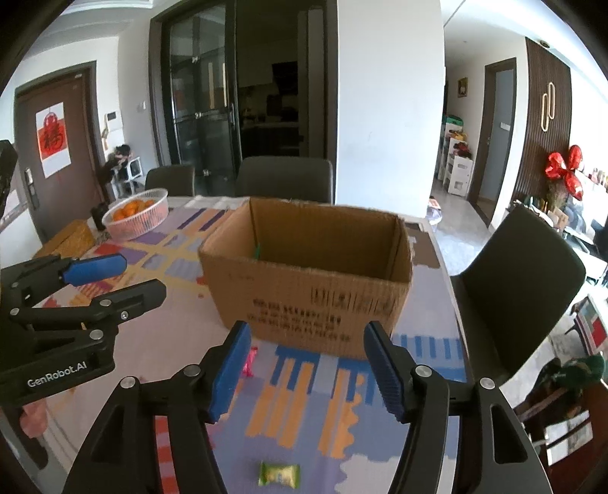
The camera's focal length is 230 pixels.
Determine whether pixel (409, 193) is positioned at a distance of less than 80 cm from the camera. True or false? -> false
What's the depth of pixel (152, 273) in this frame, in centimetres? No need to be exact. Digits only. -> 44
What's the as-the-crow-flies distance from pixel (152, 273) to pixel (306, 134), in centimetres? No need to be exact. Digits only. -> 147
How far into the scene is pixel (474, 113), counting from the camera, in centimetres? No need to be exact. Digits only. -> 226
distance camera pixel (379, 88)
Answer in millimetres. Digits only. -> 979
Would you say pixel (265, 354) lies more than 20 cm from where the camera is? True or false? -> true
